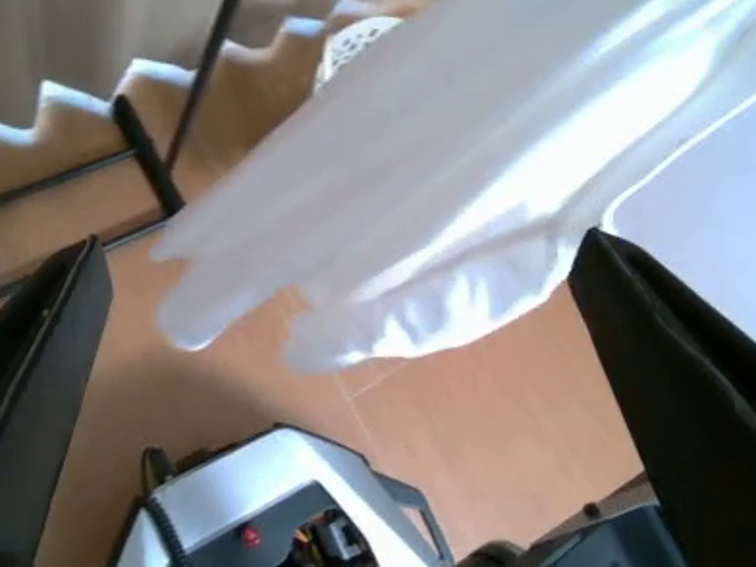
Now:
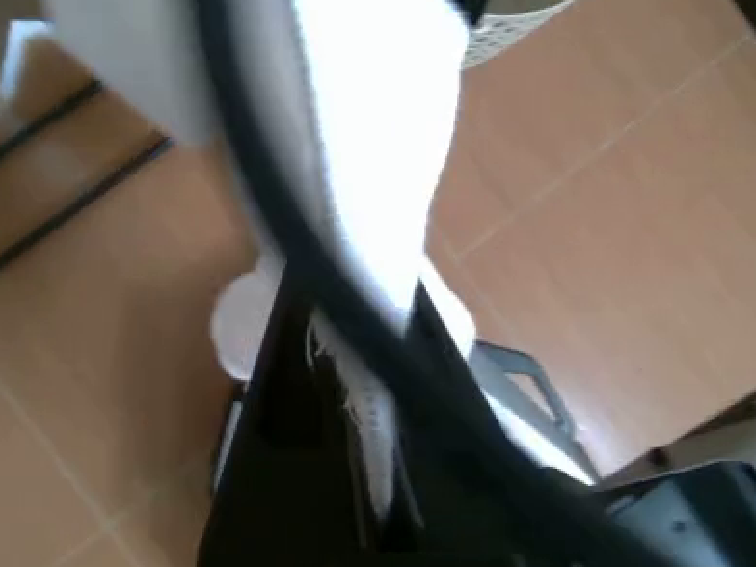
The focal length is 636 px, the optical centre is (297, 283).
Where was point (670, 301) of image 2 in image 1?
[524, 458]
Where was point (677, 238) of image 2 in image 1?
[530, 402]
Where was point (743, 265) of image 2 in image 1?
[580, 431]
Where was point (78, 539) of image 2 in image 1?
out of view
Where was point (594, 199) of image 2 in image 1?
[466, 360]
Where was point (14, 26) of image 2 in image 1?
out of view
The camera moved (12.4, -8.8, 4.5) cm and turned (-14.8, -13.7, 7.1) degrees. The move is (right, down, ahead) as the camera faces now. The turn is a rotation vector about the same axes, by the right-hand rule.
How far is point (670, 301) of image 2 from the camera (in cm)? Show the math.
Match in image 1: (524, 458)
Lens distortion: small
Without the rotation = (524, 458) rotated by (14.8, 13.7, -7.1) degrees = (716, 258)
Disparity in x = 716 - 670 = 46 px
Pixels from centre = 716 - 297 = 419 px
Depth = (focal length * move right - pixels from centre * move ahead) / disparity = (636 * 12.4 - 419 * 4.5) / 46 = (7886.4 - 1885.5) / 46 = 6000.9 / 46 = 130.5 cm
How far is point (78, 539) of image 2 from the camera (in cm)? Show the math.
Match in image 1: out of view, so can't triangulate
Depth by eye: about 117.5 cm
